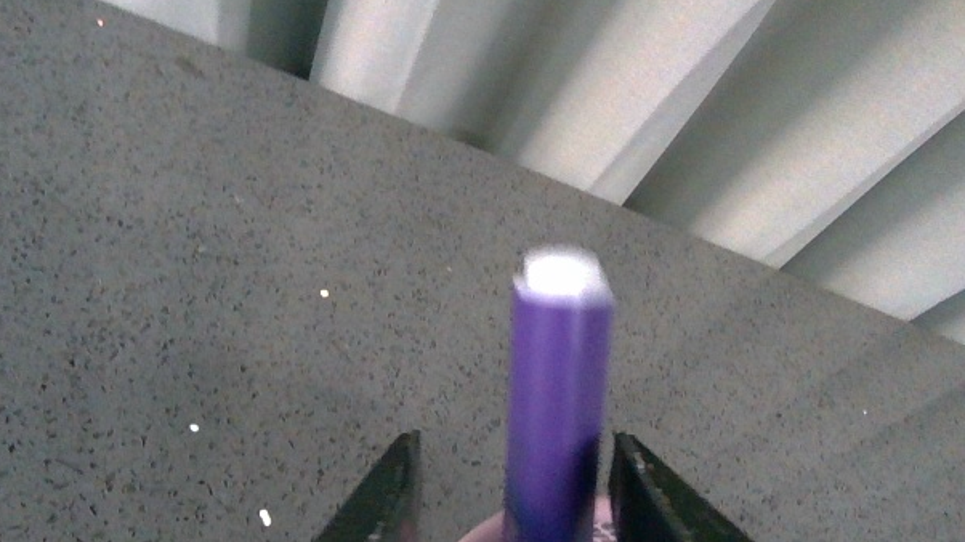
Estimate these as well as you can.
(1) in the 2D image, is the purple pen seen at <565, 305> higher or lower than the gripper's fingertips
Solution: higher
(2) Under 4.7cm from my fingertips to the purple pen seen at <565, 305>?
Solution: yes
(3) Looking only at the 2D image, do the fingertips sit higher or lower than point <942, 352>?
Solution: lower
